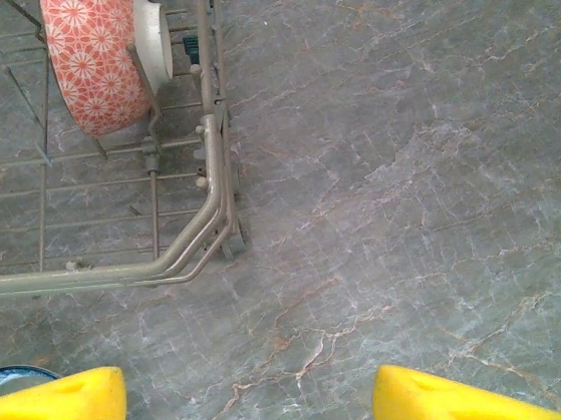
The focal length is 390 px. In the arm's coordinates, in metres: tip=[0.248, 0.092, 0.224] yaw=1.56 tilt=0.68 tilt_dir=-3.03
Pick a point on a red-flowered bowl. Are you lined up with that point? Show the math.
Red-flowered bowl: pixel (89, 32)
Spot straight below the gripper: (276, 342)
Offset right in the picture ≈ -0.095 m
Offset up in the picture ≈ 0.171 m
Picture right, in the arm's axes = (cos(yaw), sin(yaw)) = (cos(1.56), sin(1.56)) = (0.011, 1.000)
Picture up, in the arm's axes = (-sin(yaw), cos(yaw)) = (-1.000, 0.011)
Move = offset right · picture right + offset up · picture up = -0.095 · (0.011, 1.000) + 0.171 · (-1.000, 0.011) = (-0.172, -0.093) m
Target = tip + move = (0.248, 0.092) + (-0.172, -0.093) = (0.076, -0.001) m
Length of the move = √((-0.172)² + (-0.093)²) = 0.196 m
Lined up (within 0.02 m)? 0.196 ≥ 0.02, so no
